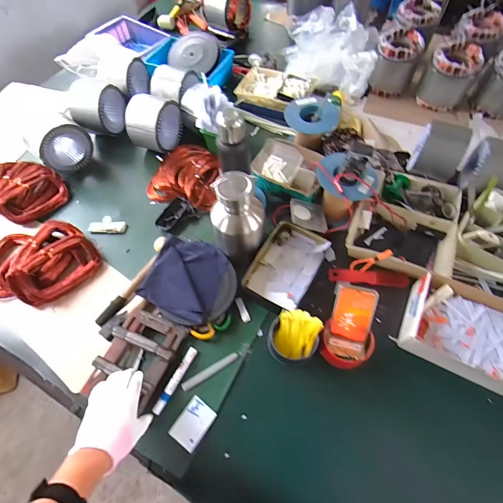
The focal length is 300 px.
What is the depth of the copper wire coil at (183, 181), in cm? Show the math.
Endpoints: (147, 185), (216, 198)
Real span ≈ 21.3 cm
Span in the image = √((216 - 147)² + (198 - 185)²) = 70 px
Distance from the camera = focal length · real span / span in the image = 300 · 21.3 / 70 = 91.3 cm
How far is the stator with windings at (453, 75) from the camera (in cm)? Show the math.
Endpoints: (467, 40), (433, 111)
Real span ≈ 26.6 cm
Span in the image = √((467 - 433)² + (111 - 40)²) = 79 px
Distance from the camera = focal length · real span / span in the image = 300 · 26.6 / 79 = 101.0 cm
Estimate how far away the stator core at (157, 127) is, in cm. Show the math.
Endpoints: (154, 96), (154, 151)
Real span ≈ 17.3 cm
Span in the image = 151 - 96 = 55 px
Distance from the camera = focal length · real span / span in the image = 300 · 17.3 / 55 = 94.4 cm
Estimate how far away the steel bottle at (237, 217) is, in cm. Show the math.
Endpoints: (220, 174), (247, 259)
Real span ≈ 20.5 cm
Span in the image = √((247 - 220)² + (259 - 174)²) = 89 px
Distance from the camera = focal length · real span / span in the image = 300 · 20.5 / 89 = 69.1 cm
